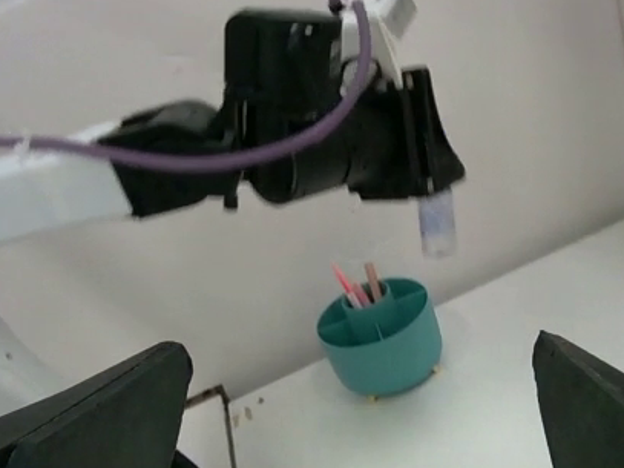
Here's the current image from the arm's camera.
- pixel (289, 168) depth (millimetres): 390
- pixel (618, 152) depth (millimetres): 897
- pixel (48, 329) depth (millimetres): 826
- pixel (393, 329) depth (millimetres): 729
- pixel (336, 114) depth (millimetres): 378
